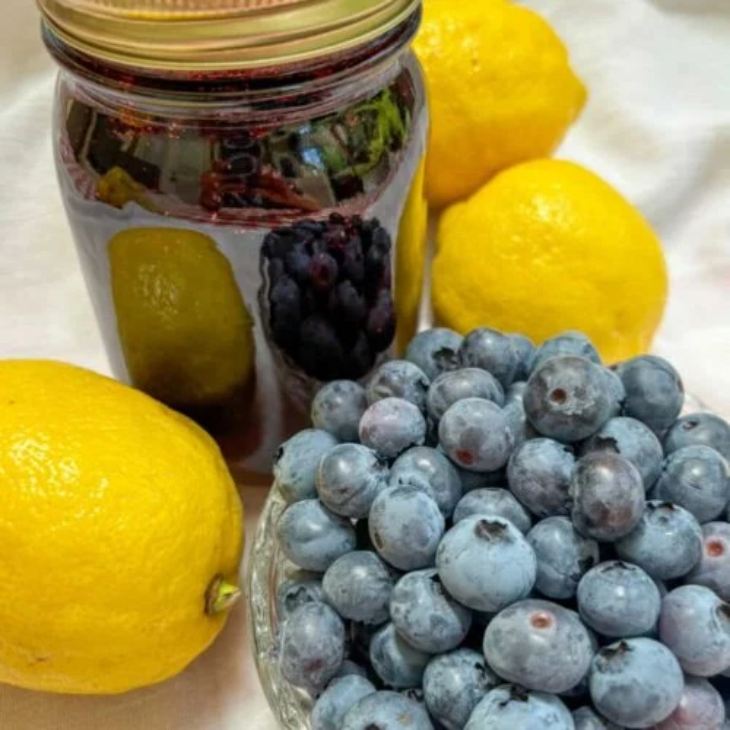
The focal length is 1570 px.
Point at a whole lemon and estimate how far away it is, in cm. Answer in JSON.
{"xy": [552, 259], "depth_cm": 36.7}
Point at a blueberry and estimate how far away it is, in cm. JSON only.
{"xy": [539, 646], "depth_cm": 27.1}
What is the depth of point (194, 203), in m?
0.323
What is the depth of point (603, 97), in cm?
45.7
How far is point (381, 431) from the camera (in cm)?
30.4
